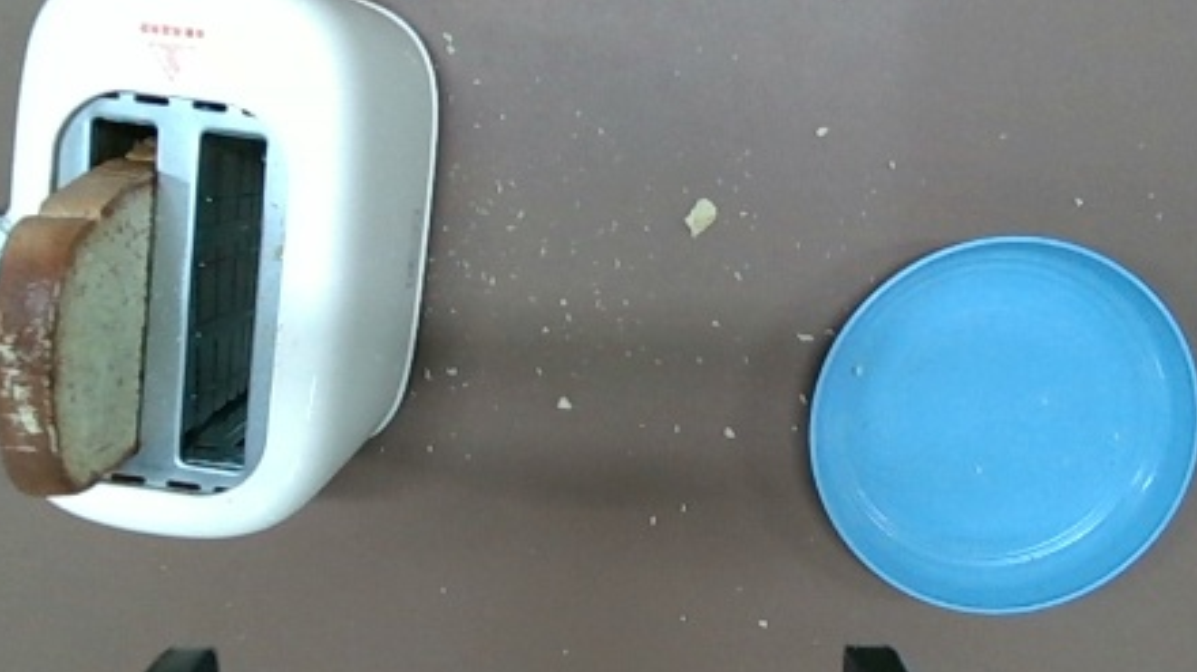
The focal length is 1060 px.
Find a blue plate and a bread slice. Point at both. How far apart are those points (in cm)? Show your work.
Blue plate: pixel (1007, 409), depth ≈ 54.8 cm
Bread slice: pixel (77, 259), depth ≈ 33.4 cm
Difference across the image ≈ 38.6 cm
Depth difference = 54.8 - 33.4 = 21.4 cm
Straight-line distance = sqrt(difference across the image^2 + depth difference^2) = sqrt(38.6^2 + 21.4^2) = 44.1 cm
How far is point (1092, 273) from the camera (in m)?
0.526
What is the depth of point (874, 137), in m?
0.534
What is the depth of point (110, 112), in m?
0.385
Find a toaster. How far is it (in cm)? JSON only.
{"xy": [276, 93], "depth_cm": 38.0}
